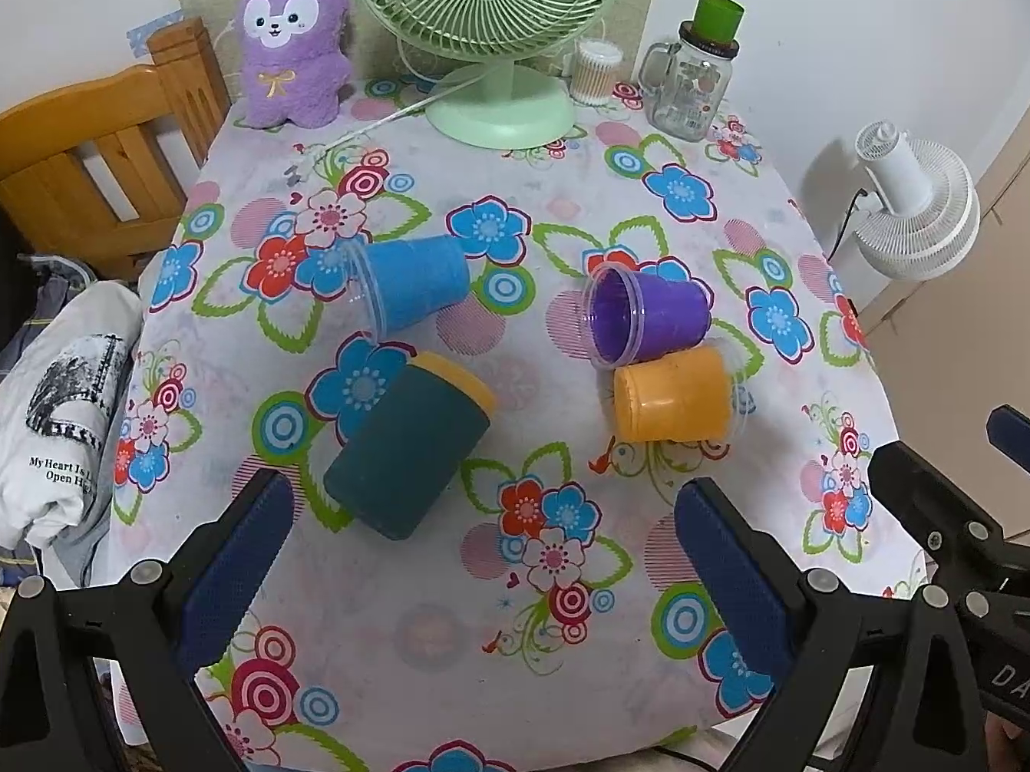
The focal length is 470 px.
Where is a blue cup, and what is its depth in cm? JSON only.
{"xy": [401, 280], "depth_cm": 32.6}
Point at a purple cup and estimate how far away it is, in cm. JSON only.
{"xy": [636, 315], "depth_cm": 31.1}
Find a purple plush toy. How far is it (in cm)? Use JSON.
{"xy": [295, 69], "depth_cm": 43.8}
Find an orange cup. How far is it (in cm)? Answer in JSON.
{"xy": [675, 398], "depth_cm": 29.4}
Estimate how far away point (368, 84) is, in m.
0.559
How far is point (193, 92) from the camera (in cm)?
47.8
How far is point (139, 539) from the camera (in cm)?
27.2
